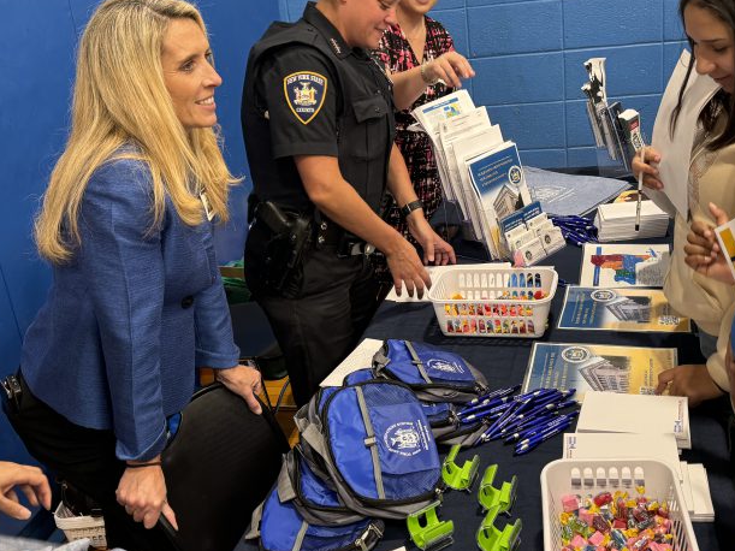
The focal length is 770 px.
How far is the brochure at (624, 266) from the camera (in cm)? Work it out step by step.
Opposite edges: (581, 265), (668, 266)
True size across the view ≈ 25.8 cm
Apparent size = √((668 - 581)² + (266 - 265)²) = 87 px
Depth = focal length · true size / apparent size = 770 · 25.8 / 87 = 228.3 cm
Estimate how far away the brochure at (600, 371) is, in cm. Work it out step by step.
Opposite edges: (529, 357), (677, 363)
True size across the view ≈ 33.8 cm
Apparent size = √((677 - 529)² + (363 - 357)²) = 148 px
Depth = focal length · true size / apparent size = 770 · 33.8 / 148 = 175.9 cm
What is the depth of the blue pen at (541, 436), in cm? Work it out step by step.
Opposite edges: (514, 449), (576, 415)
True size across the view ≈ 14.1 cm
Apparent size = √((576 - 514)² + (449 - 415)²) = 71 px
Depth = focal length · true size / apparent size = 770 · 14.1 / 71 = 152.9 cm
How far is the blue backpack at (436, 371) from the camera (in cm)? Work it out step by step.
Opposite edges: (372, 358), (488, 388)
True size across the view ≈ 26.3 cm
Apparent size = √((488 - 372)² + (388 - 358)²) = 120 px
Depth = focal length · true size / apparent size = 770 · 26.3 / 120 = 168.8 cm
